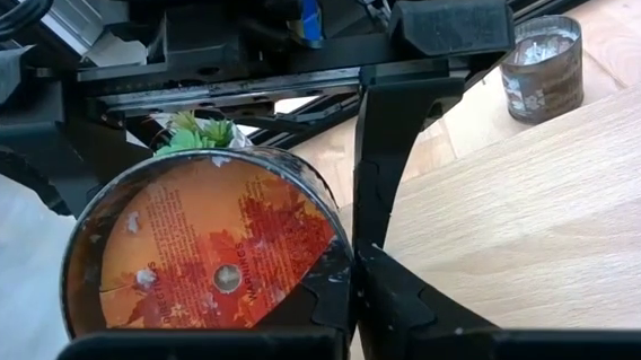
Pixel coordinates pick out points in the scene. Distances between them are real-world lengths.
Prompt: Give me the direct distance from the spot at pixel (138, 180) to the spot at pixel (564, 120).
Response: about 0.266 m

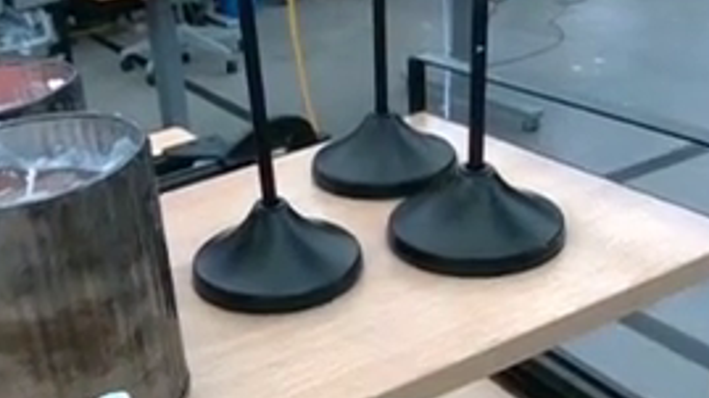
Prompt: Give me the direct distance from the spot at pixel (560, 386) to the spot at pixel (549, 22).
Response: about 3.860 m

